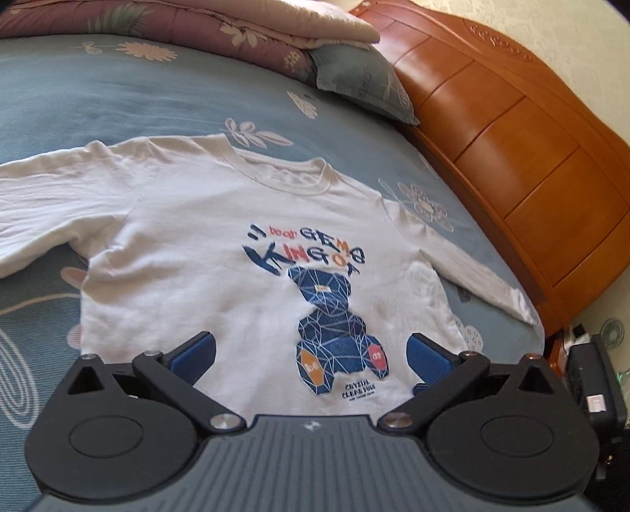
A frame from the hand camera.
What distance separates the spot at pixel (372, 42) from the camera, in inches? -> about 31.4 in
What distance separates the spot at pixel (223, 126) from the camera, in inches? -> about 15.0 in
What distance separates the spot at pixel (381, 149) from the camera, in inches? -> about 27.8 in
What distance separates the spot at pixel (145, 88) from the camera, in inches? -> about 13.5 in
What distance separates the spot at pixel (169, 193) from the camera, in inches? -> about 9.7 in
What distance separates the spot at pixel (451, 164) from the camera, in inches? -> about 33.8 in
